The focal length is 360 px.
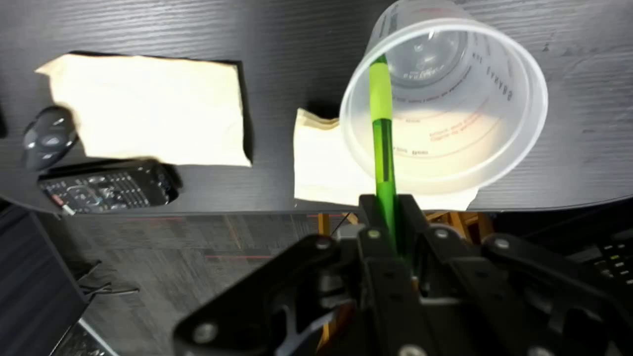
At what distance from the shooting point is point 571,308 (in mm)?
100

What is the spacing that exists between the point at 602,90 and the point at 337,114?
194 millimetres

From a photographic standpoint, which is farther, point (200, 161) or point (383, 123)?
point (200, 161)

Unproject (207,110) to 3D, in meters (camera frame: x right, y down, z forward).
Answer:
(-0.098, -0.060, 0.317)

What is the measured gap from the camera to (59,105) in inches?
13.16

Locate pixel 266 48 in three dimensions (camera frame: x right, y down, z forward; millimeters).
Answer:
(-41, -101, 280)

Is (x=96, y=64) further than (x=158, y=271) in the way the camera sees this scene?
No

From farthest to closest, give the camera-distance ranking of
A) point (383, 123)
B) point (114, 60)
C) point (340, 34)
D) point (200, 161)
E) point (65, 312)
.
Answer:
point (65, 312) → point (200, 161) → point (114, 60) → point (340, 34) → point (383, 123)

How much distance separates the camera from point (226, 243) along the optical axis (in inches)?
73.02

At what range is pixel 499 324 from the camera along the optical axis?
0.08 meters

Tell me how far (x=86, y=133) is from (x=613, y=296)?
0.40 meters

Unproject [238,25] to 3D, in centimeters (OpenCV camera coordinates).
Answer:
(-6.1, -11.4, 27.2)

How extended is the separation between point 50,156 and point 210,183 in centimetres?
15.1

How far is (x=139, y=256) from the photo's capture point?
203.1cm

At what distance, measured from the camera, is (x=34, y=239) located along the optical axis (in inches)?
66.95

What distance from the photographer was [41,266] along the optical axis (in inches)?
68.76

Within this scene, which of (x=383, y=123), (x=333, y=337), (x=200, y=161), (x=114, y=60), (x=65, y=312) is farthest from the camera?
(x=65, y=312)

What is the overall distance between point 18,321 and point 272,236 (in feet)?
3.96

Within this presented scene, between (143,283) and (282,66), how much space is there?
2289 millimetres

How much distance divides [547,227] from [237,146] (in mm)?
1010

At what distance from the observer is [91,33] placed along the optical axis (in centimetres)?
29.2

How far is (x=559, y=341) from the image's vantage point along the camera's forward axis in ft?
0.24

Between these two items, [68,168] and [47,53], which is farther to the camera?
[68,168]
